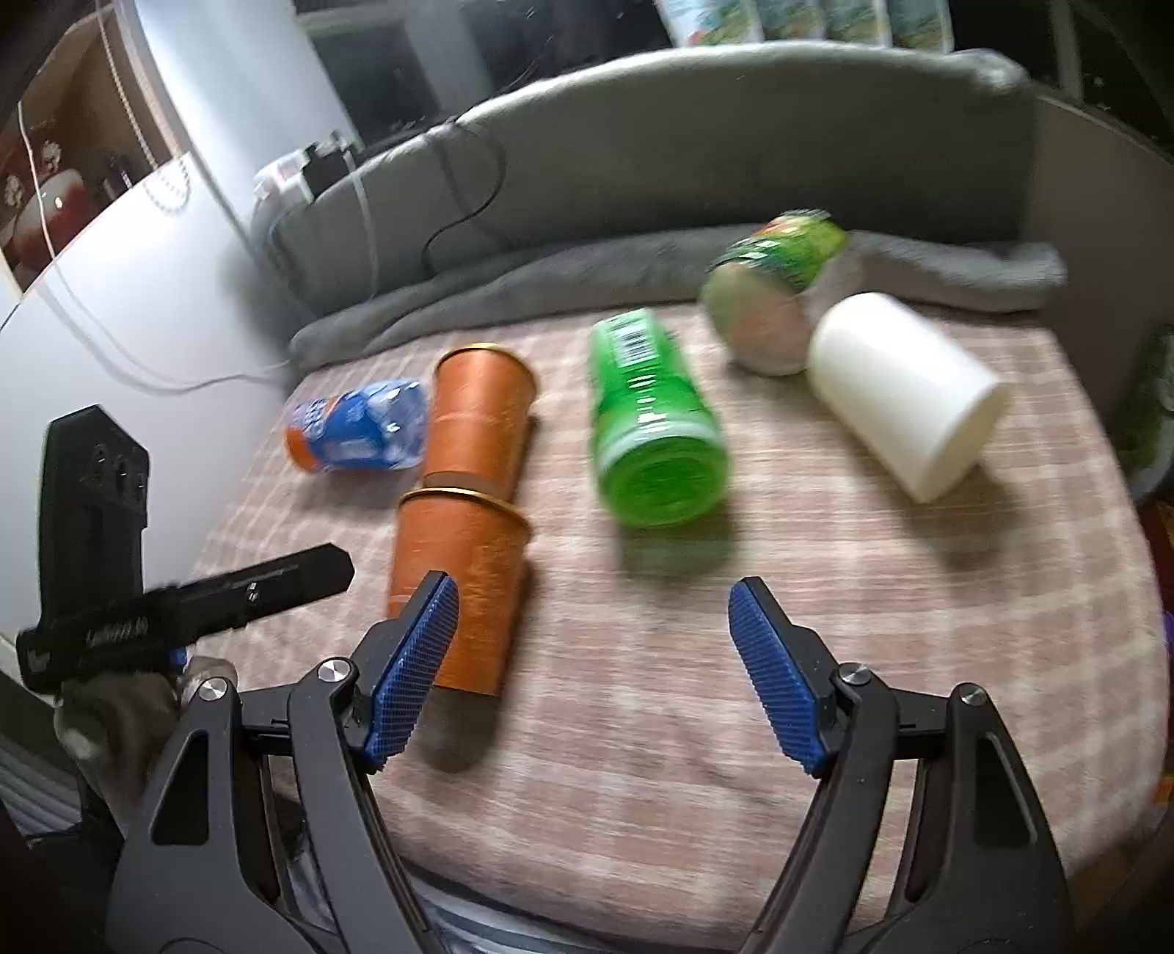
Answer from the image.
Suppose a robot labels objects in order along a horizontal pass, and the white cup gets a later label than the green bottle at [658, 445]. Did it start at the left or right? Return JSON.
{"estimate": "left"}
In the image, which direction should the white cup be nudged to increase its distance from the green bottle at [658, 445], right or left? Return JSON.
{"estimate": "right"}
